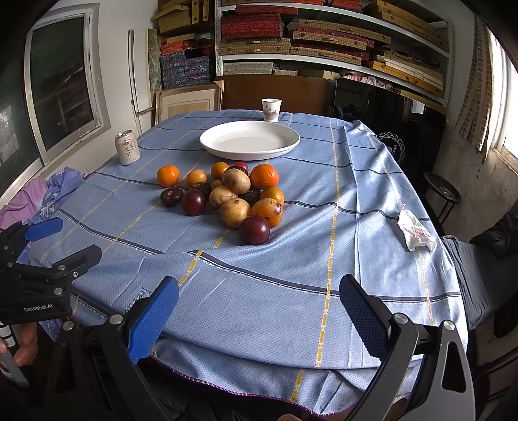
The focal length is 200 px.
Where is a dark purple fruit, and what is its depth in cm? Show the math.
Pixel: (254, 228)
Endpoints: (239, 230), (270, 230)
Size in the image = 270 - 239 = 31 px
Actual size ≈ 4.0 cm
Depth = focal length * actual size / size in the image = 200 * 4.0 / 31 = 25.8 cm
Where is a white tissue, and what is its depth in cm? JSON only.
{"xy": [416, 234], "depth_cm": 25.5}
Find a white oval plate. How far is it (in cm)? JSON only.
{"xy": [240, 141], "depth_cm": 51.4}
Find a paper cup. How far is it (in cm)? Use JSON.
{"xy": [270, 106], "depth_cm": 62.5}
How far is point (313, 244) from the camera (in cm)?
26.3
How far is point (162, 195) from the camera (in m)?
0.32
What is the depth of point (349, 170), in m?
0.41
